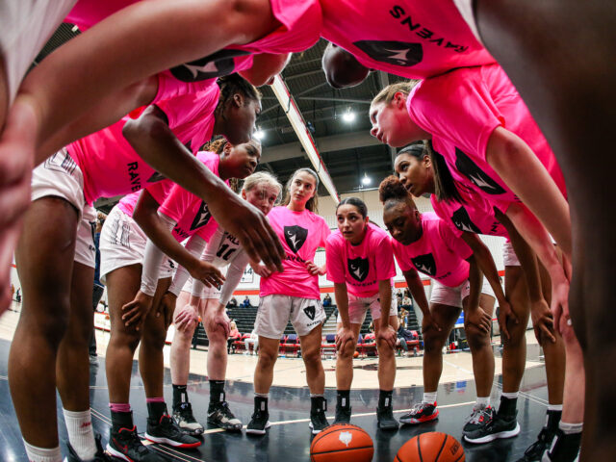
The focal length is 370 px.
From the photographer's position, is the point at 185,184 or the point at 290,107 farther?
the point at 290,107

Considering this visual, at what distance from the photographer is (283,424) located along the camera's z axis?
287 centimetres

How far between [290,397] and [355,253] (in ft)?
6.00

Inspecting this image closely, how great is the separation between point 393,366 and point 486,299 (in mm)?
942

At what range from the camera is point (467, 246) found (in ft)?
9.23

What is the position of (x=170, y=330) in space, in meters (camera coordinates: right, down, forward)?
(-4.28, 3.11, 11.59)

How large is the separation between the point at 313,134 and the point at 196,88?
43.9 feet

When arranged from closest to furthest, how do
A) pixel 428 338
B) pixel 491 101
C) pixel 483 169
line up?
pixel 491 101
pixel 483 169
pixel 428 338

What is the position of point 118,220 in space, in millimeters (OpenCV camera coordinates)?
(-1284, -69, 2523)

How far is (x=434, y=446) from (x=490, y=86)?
1.62 metres

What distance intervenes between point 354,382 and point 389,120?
417cm

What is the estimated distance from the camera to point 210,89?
168 centimetres

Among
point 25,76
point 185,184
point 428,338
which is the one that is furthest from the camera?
point 428,338

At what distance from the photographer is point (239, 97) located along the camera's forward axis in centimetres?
218

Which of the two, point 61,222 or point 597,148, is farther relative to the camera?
point 61,222

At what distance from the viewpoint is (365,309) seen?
12.1 ft

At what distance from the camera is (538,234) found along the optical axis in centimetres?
141

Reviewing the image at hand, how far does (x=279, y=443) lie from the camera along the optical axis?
2.40m

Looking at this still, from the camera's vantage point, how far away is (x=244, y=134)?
224 cm

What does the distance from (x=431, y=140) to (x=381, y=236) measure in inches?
55.9

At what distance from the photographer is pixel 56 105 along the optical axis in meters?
0.53

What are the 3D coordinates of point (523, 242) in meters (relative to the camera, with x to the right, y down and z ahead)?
(1.07, 0.05, 1.85)

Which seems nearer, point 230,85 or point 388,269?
point 230,85
